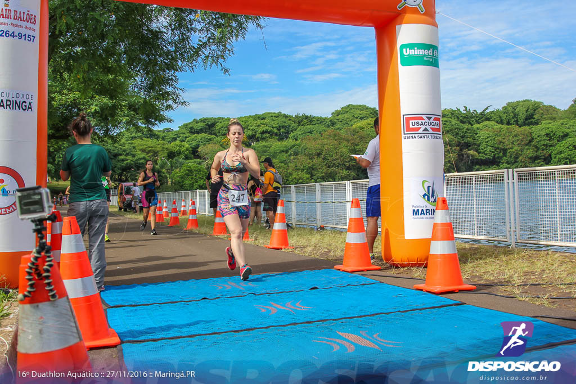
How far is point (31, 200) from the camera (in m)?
2.174
